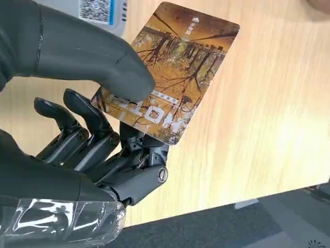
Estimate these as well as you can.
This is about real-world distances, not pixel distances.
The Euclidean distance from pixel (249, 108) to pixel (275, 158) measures 11 centimeters.
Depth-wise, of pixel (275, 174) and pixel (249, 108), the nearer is pixel (249, 108).
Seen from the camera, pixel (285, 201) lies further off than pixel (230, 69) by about 102 centimeters.
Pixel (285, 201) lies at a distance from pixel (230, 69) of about 129 centimeters.
